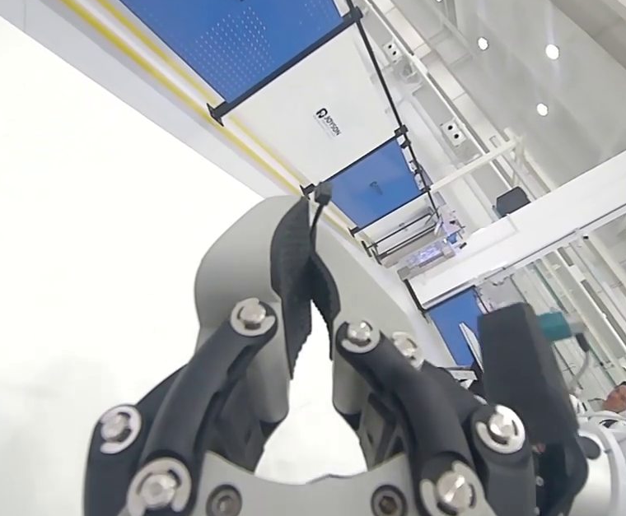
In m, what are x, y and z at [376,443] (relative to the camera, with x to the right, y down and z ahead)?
(0.014, 0.041, 0.089)

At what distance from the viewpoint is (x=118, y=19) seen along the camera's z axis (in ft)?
6.303

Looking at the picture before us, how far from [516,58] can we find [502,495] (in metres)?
6.874

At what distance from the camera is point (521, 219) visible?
477.1 cm

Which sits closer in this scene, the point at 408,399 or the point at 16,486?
the point at 408,399

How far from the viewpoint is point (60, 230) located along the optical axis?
0.913 ft

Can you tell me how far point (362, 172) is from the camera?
12.647ft

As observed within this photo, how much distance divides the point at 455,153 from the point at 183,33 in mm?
5077

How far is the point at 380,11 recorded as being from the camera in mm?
6225

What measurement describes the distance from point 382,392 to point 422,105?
683.8 centimetres

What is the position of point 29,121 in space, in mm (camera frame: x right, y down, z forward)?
(-227, -108, 295)

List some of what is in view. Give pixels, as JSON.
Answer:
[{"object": "black zip tie", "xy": [320, 200]}]

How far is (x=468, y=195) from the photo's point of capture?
5978 millimetres

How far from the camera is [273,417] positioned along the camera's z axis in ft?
0.330

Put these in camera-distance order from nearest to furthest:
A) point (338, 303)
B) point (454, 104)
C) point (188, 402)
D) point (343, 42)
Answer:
point (188, 402)
point (338, 303)
point (343, 42)
point (454, 104)

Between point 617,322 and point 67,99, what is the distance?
6.831 metres

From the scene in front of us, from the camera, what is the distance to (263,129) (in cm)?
290.5
